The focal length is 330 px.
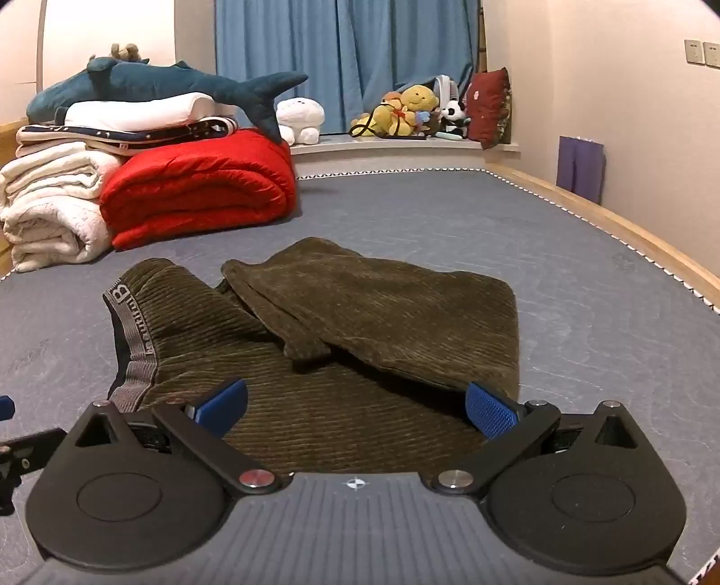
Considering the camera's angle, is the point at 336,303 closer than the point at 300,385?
No

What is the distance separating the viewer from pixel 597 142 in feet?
3.229

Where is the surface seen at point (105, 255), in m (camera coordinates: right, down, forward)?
(-0.755, -0.140, 0.792)

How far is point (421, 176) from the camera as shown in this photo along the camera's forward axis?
123.9 cm

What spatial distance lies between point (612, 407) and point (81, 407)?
509 mm

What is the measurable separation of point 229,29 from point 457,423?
2.118m

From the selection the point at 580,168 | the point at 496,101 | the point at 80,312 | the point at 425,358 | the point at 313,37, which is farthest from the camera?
the point at 313,37

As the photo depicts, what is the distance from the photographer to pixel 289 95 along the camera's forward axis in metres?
1.600

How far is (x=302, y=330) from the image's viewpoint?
1.232ft

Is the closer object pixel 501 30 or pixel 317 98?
pixel 501 30

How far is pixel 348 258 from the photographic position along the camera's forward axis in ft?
1.700

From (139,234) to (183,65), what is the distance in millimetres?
578

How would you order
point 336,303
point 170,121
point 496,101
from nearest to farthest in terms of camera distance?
point 336,303, point 170,121, point 496,101

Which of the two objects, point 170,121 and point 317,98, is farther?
point 317,98

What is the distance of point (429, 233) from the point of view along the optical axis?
0.729 metres

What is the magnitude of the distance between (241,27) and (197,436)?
210.9 cm

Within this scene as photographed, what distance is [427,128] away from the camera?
1.381 meters

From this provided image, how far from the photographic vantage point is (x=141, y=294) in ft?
1.285

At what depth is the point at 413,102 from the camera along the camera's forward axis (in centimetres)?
131.3

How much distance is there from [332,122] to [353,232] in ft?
4.240

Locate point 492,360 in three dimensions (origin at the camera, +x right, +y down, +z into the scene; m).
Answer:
(0.142, 0.062, 0.333)

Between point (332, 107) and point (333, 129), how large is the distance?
13.1cm

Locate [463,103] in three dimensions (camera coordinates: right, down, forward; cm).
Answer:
(49.3, -93.6, 133.4)
